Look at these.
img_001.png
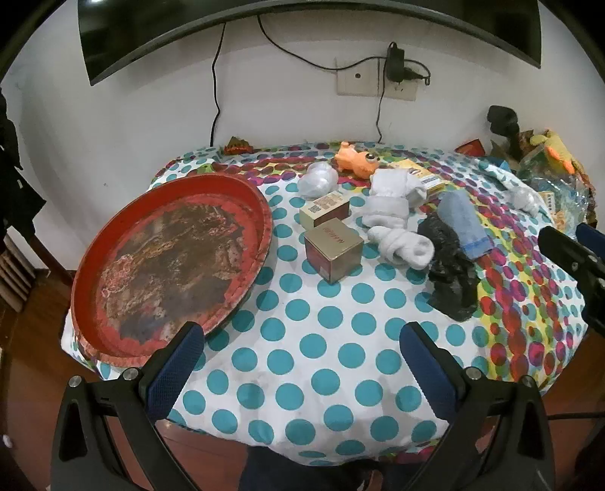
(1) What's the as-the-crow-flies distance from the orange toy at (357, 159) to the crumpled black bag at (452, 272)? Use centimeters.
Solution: ~23 cm
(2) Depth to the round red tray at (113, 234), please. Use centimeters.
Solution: ~32 cm
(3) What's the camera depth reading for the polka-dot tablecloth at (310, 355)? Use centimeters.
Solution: ~20 cm
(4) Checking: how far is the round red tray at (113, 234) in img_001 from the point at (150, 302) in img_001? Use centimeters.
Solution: ~19 cm
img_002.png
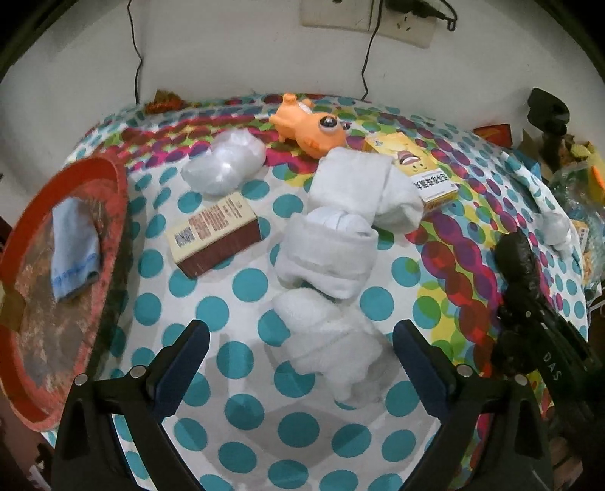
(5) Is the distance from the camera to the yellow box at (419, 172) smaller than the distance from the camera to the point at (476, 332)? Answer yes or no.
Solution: no
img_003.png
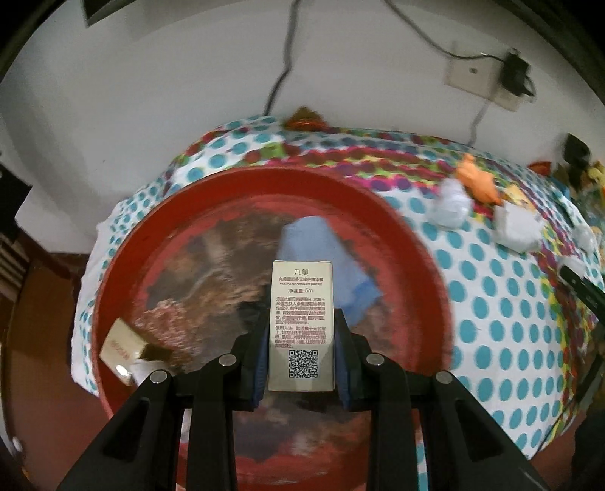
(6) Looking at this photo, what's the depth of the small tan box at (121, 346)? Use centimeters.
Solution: ~14 cm
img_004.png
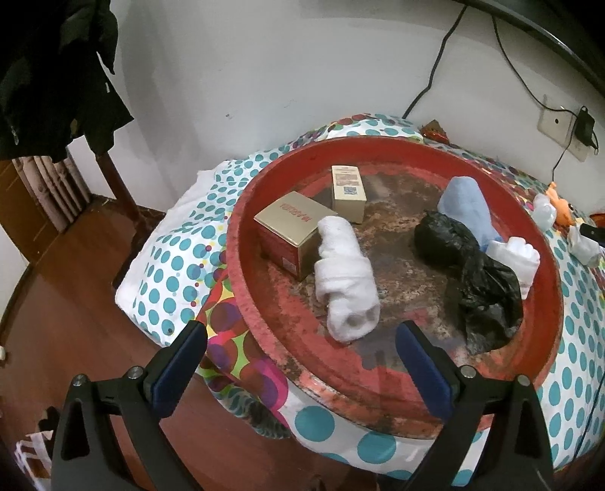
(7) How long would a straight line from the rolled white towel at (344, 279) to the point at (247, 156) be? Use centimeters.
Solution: ~60 cm
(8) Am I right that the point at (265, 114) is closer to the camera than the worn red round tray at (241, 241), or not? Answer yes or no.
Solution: no
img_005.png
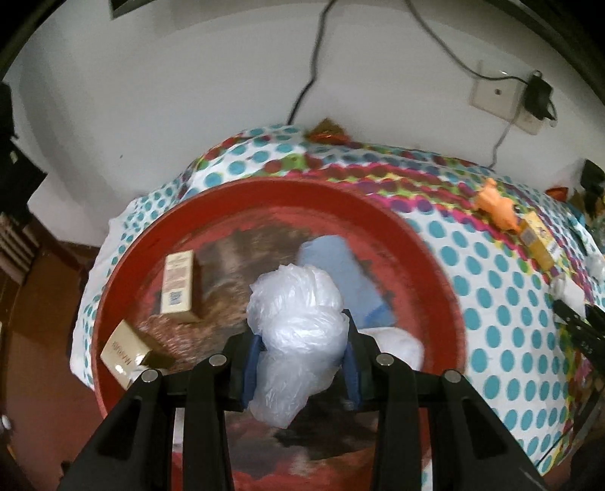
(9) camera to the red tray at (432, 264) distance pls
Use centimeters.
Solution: ~18 cm
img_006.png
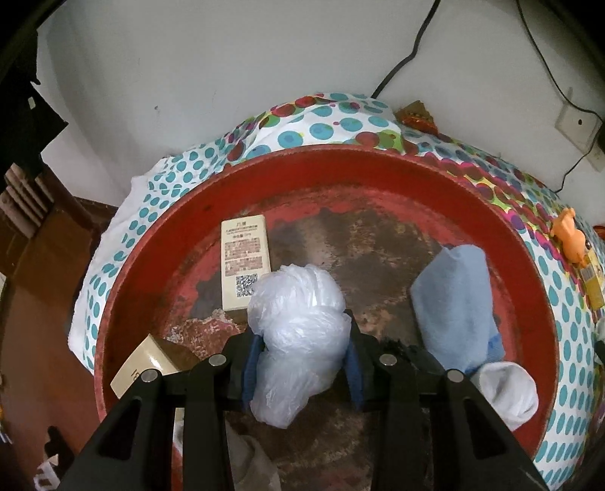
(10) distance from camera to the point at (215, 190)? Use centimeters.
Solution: ~16 cm
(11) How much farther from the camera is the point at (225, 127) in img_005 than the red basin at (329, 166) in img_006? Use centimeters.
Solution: 18 cm
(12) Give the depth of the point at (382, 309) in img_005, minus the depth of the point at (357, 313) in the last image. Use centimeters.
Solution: 4 cm
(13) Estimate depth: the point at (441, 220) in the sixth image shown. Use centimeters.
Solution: ~18 cm
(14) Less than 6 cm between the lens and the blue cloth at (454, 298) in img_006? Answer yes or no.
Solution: no
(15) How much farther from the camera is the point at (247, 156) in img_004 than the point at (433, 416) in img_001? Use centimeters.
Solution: 47 cm
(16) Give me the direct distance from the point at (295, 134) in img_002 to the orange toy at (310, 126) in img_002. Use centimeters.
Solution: ~2 cm
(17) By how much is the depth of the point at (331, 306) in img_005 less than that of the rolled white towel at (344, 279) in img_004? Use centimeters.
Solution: 3 cm
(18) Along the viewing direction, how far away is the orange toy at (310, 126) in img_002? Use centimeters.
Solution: ~18 cm
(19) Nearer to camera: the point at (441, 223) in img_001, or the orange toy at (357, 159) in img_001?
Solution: the point at (441, 223) in img_001
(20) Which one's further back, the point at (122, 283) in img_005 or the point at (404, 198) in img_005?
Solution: the point at (404, 198) in img_005
